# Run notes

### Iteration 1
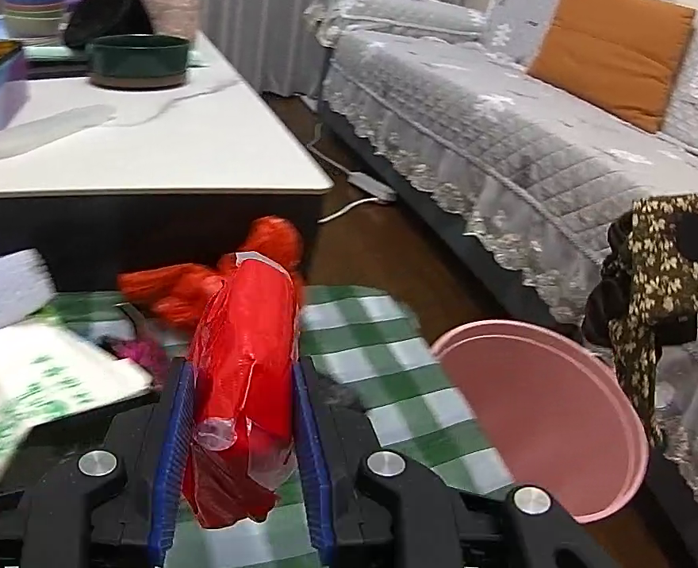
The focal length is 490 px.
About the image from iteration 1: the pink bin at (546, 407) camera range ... 544 millimetres

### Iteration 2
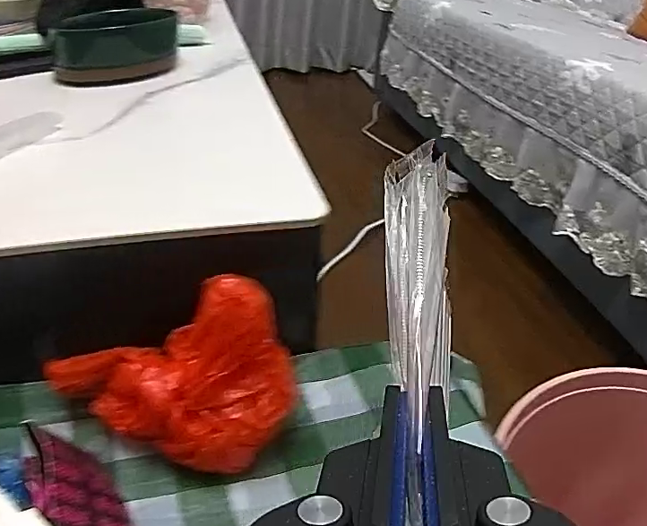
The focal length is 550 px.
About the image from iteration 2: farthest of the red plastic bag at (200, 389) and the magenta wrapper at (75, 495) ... the red plastic bag
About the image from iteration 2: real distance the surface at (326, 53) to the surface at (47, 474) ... 2139 millimetres
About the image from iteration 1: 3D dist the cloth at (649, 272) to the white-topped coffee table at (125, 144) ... 405 millimetres
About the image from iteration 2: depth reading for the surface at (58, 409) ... 295 millimetres
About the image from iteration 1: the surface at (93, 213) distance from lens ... 323 millimetres
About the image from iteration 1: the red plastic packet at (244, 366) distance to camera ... 108 millimetres
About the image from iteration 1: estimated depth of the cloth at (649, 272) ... 176 millimetres
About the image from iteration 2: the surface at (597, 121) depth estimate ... 752 millimetres
